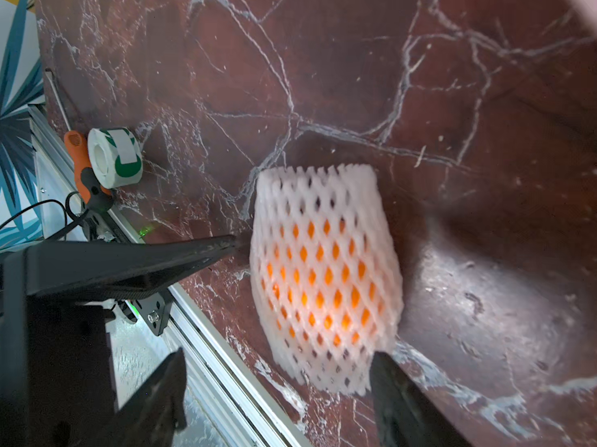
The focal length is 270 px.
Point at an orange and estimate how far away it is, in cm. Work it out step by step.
Position in the image: (319, 284)
Edge pixels: (320, 167), (332, 392)
Size in the image = √((332 − 320)² + (392 − 167)²) = 225 px
True size ≈ 9.3 cm
Distance = focal length × true size / size in the image = 270 × 9.3 / 225 = 11.2 cm
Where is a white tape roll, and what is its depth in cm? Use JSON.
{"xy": [114, 164], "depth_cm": 25.1}
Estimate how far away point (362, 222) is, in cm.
11.0
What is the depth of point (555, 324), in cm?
10.6
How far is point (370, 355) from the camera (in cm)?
11.5
